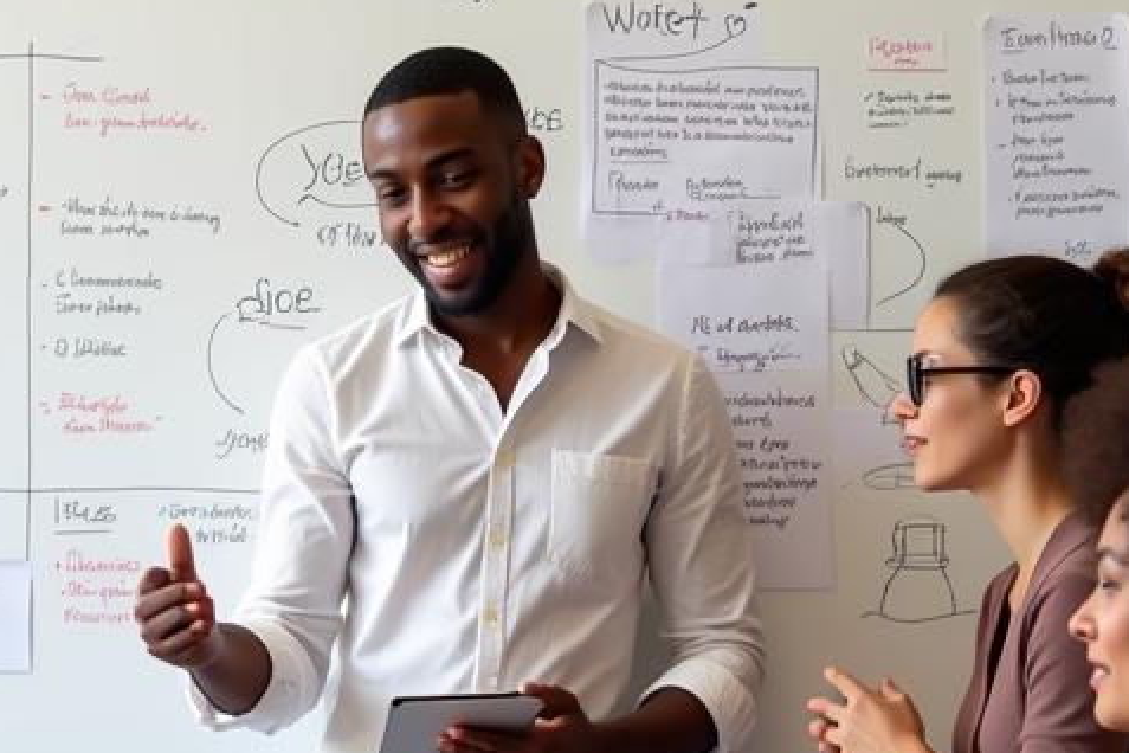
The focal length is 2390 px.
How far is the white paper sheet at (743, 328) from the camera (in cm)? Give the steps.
Edges: (661, 326), (829, 326)
Real span ~ 23.2 cm
Span in the image = 829 - 661 = 168 px
Distance = focal length * real span / span in the image = 2390 * 23.2 / 168 = 330.0 cm
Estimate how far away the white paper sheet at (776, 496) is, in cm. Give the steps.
Edges: (771, 388), (814, 592)
Real span ~ 28.6 cm
Span in the image = sqrt((814 - 771)**2 + (592 - 388)**2) = 208 px
Distance = focal length * real span / span in the image = 2390 * 28.6 / 208 = 328.6 cm
